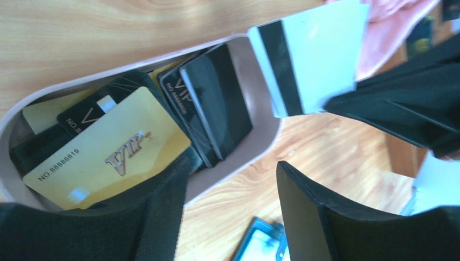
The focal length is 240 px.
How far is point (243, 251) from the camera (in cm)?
26.5
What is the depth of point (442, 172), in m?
0.68
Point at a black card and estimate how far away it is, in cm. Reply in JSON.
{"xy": [208, 73], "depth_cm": 18.2}
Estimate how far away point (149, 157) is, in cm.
16.2
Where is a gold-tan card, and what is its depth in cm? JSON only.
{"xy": [131, 143], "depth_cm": 15.4}
